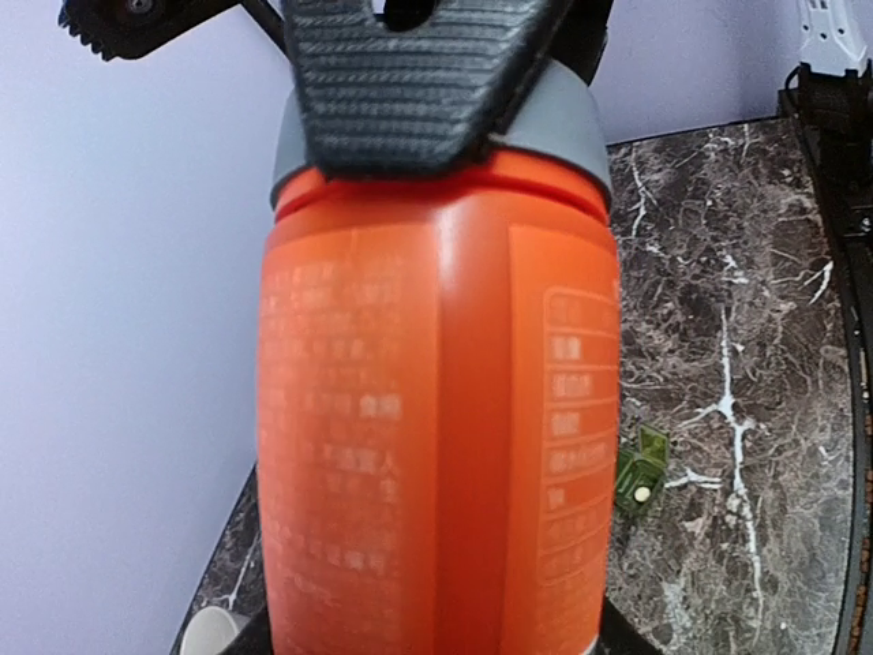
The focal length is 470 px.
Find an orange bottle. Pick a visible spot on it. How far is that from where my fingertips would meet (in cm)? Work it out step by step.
Where the fingertips would meet: pixel (436, 577), depth ≈ 9.2 cm
Orange bottle: pixel (438, 348), depth ≈ 4.9 cm
Ahead = object depth − fingertip depth = 4.9 − 9.2 = -4.3 cm
Right of the fingertips ≈ -0.1 cm
Down from the fingertips ≈ -5.2 cm
Straight-line distance = √(ahead² + right² + down²) = √((-4.3)² + (-0.1)² + (-5.2)²) = 6.7 cm
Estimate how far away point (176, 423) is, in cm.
59.1
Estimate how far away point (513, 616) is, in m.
0.050
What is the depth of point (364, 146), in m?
0.044
